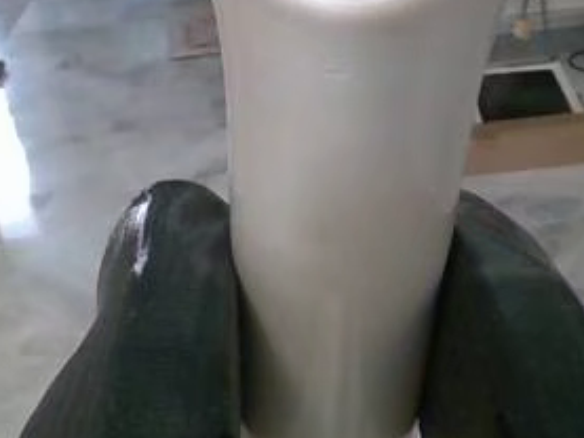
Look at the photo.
1. Find the distance between pixel (378, 337) and the camera. (in centimeters) Number only.
8.1
2. How distant is pixel (405, 163) from pixel (443, 266)? (in centimeters) Number only.
1.9
3. Would you say pixel (275, 177) lies more than 20 centimetres from where the camera is? (Y/N)
N
4. Work out how far pixel (405, 163) is from the camera's viewpoint. (in centimeters) Number only.
7.0
5. Find the depth of pixel (414, 114). (in centimeters) Number only.
6.8
